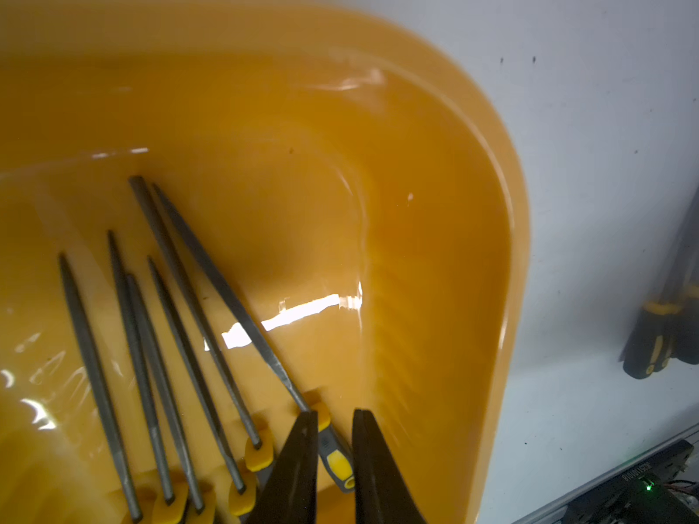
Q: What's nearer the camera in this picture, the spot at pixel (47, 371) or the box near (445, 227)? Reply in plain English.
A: Out of the spot at pixel (47, 371) and the box near (445, 227), closest to the camera is the box near (445, 227).
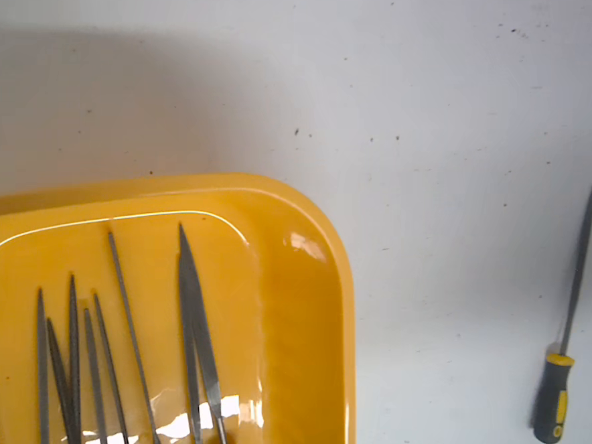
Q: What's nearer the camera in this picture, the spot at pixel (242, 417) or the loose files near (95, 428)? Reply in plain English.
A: Out of the spot at pixel (242, 417) and the loose files near (95, 428), closest to the camera is the loose files near (95, 428).
